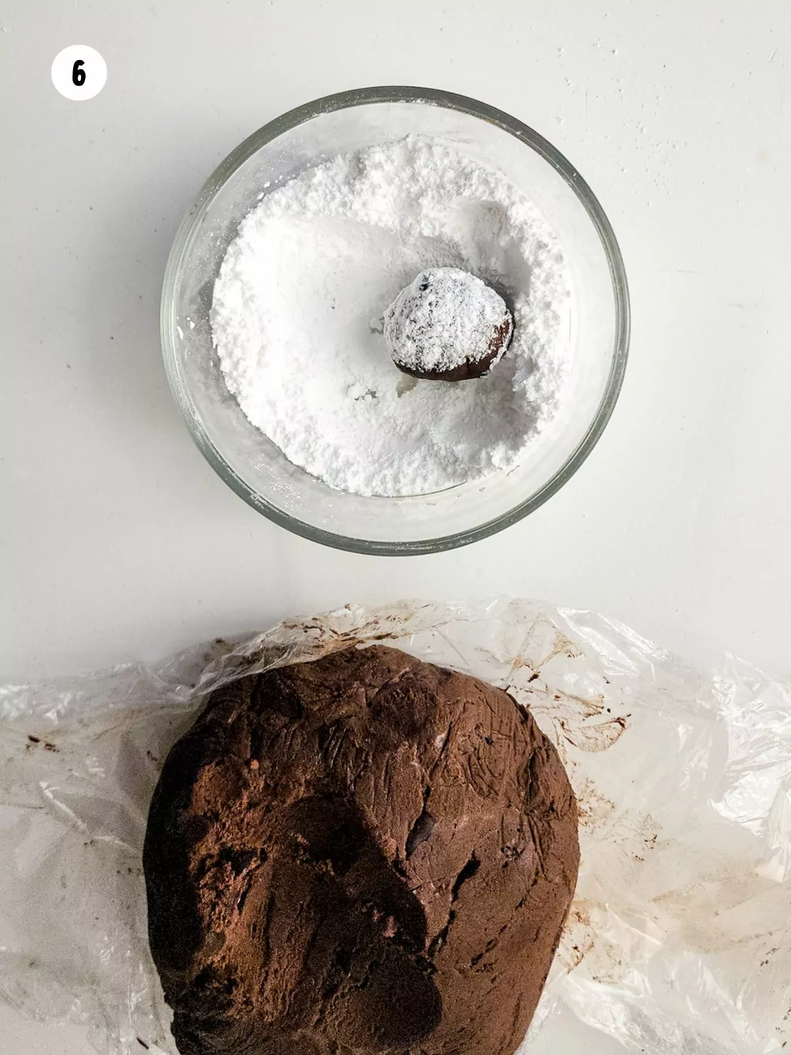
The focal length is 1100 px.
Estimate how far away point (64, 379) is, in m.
0.329
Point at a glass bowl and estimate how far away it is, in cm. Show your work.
Position in the image: (263, 455)
Endpoints: (326, 543), (462, 97)
Size in the image = sqrt((462 - 326)^2 + (543 - 97)^2) = 466 px
Real size: about 13.0 cm
Depth = focal length * real size / size in the image = 1100 * 13.0 / 466 = 30.7 cm
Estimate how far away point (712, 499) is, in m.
0.342
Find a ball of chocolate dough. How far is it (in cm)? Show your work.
Position in the image: (447, 326)
Endpoints: (384, 330), (513, 323)
Size in the image = sqrt((513 - 384)^2 + (330 - 323)^2) = 129 px
Real size: about 3.4 cm
Depth = focal length * real size / size in the image = 1100 * 3.4 / 129 = 29.0 cm
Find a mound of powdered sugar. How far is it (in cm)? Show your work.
Position in the image: (344, 299)
Endpoints: (325, 163), (458, 482)
Size in the image = sqrt((458 - 325)^2 + (482 - 163)^2) = 346 px
Real size: about 9.6 cm
Depth = focal length * real size / size in the image = 1100 * 9.6 / 346 = 30.5 cm
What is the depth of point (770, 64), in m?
0.327
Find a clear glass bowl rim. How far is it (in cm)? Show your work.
Position in the image: (448, 105)
Endpoints: (382, 86), (420, 551)
Size in the image = sqrt((420 - 382)^2 + (551 - 86)^2) = 467 px
Real size: about 12.8 cm
Depth = focal length * real size / size in the image = 1100 * 12.8 / 467 = 30.1 cm
